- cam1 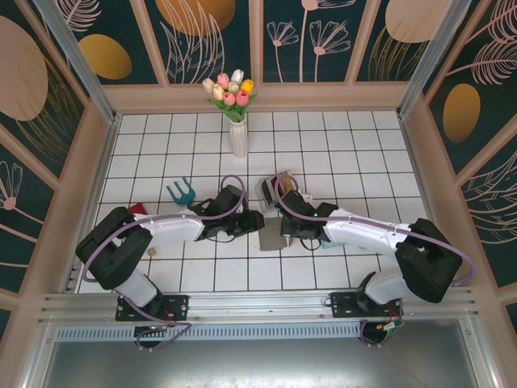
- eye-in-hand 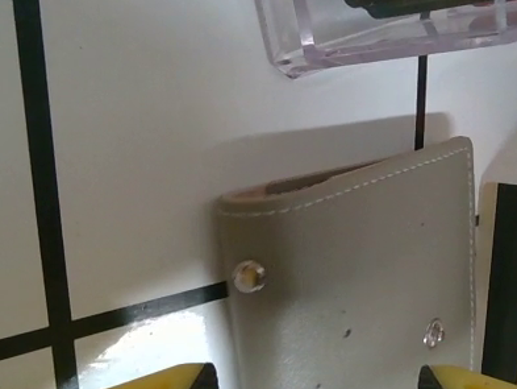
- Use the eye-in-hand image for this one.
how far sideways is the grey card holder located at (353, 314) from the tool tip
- Right: 0.9 centimetres.
